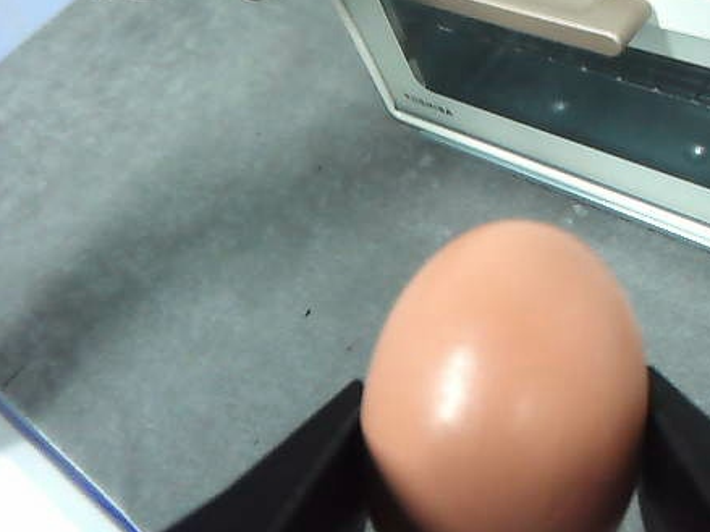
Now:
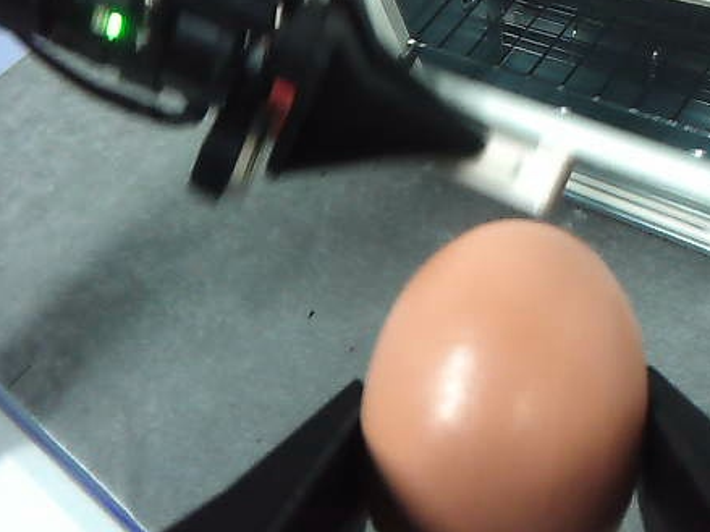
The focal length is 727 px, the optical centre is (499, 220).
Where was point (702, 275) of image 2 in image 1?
[704, 272]
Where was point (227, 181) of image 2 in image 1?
moved
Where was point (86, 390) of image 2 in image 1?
[81, 391]
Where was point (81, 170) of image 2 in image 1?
[74, 167]
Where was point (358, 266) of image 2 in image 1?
[355, 263]
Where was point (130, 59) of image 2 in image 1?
moved
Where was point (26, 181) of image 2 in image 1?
[19, 178]
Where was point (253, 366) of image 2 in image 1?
[249, 366]
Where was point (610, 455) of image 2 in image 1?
on the gripper
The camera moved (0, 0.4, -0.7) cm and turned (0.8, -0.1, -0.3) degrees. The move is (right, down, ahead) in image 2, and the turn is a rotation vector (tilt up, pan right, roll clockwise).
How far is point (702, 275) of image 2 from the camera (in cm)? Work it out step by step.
Same point in image 1: (704, 272)
Lens distortion: small
Corrected for the turn = (704, 272) rotated by (-0.8, 0.1, 0.3) degrees = (705, 283)
Disparity in y = 283 - 275 = 8 px, too small to triangulate
Estimated depth ≈ 43.7 cm
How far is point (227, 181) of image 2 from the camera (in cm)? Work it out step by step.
Same point in image 1: it moved, so can't triangulate
Estimated depth ≈ 28.0 cm
